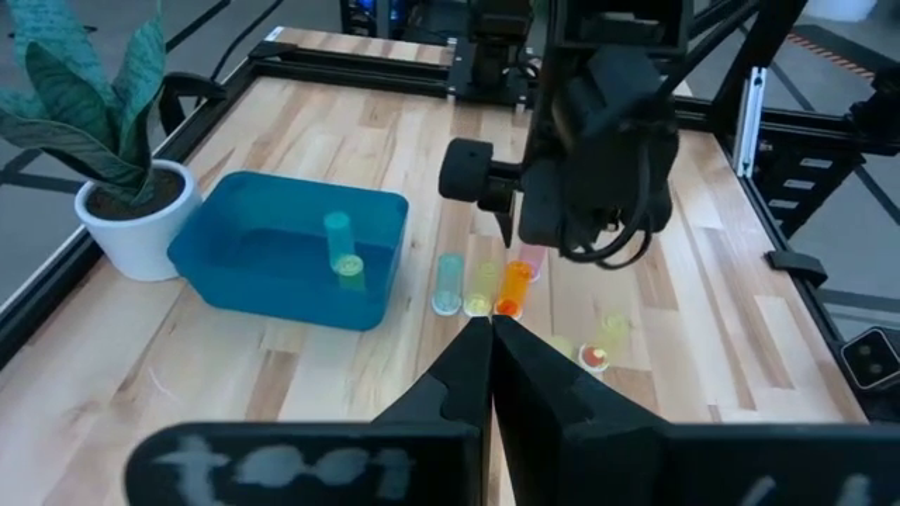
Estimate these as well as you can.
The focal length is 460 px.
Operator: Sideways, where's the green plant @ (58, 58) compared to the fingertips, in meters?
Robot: left by 0.293 m
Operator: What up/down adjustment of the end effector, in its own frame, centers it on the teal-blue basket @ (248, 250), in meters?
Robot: down by 0.095 m
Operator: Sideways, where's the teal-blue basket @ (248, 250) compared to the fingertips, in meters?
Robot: left by 0.218 m
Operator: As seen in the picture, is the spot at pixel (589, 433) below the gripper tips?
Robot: yes
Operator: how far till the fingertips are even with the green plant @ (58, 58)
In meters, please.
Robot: ~0.254 m
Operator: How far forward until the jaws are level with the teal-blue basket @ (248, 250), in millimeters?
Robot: ~336 mm
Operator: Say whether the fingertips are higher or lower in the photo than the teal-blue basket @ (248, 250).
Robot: lower
